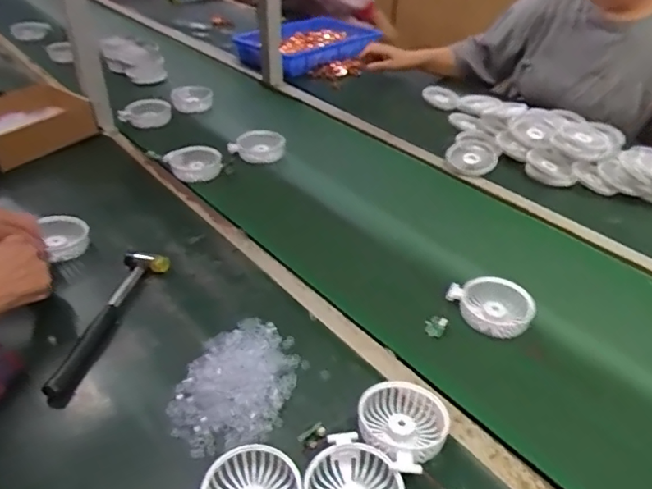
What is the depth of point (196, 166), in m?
1.02
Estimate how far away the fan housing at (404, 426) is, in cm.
55.5
